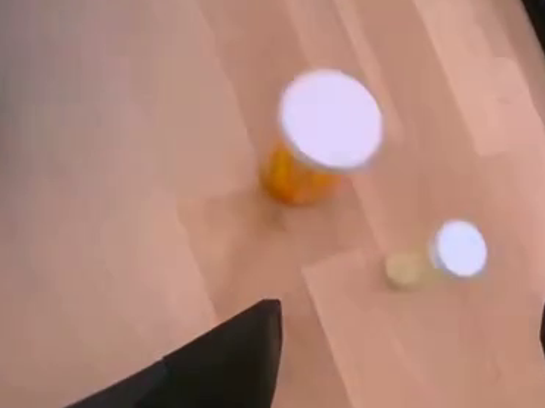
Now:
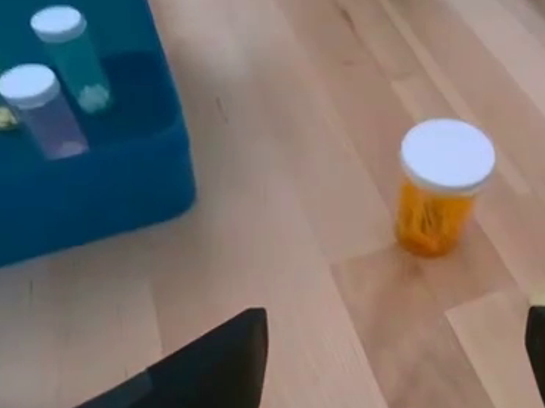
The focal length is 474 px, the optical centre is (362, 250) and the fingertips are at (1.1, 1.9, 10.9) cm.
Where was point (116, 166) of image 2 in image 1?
out of view
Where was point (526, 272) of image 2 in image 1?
[387, 231]
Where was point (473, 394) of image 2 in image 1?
[321, 357]
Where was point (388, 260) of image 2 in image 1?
[247, 205]
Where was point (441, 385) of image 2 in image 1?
[291, 347]
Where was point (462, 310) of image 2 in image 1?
[319, 267]
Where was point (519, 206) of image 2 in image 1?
[392, 156]
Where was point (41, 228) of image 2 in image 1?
out of view
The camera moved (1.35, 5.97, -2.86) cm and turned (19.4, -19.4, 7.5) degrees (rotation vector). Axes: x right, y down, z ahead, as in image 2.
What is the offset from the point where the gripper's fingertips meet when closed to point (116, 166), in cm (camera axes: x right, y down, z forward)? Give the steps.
Same point in image 1: out of view, so can't triangulate
Depth ≈ 23.4 cm
Right of the camera = (x - centre x) × depth / focal length = (116 - 362) × 23.4 / 474 = -12.1 cm
Down from the camera = (y - centre y) × depth / focal length = (166 - 250) × 23.4 / 474 = -4.1 cm
From the fingertips = (right, down, depth) - fingertips = (-12.1, -4.1, 23.4) - (1.1, 1.9, 10.9) = (-13.2, -6.0, 12.5) cm
Between the fingers? no
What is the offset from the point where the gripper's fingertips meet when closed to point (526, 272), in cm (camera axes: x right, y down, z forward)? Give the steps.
Same point in image 1: (387, 231)
Lens distortion: small
Corrected for the turn = (387, 231) rotated by (-19.4, 19.4, -7.5) degrees = (572, 387)
Shift in y = 387 - 272 = 115 px
Pixels from centre = 387 - 250 = 137 px
Depth = (focal length × move down - pixels from centre × move ahead) / shift = (474 × 5.97 - 137 × (-2.86)) / 115 = (2829.78 - (-391.82)) / 115 = 3221.6 / 115 = 28.0 cm
Right of the camera = (x - centre x) × depth / focal length = (526 - 362) × 28.0 / 474 = 9.7 cm
Down from the camera = (y - centre y) × depth / focal length = (272 - 250) × 28.0 / 474 = 1.3 cm
From the fingertips = (right, down, depth) - fingertips = (9.7, 1.3, 28.0) - (1.1, 1.9, 10.9) = (8.6, -0.6, 17.1) cm
Between the fingers? no
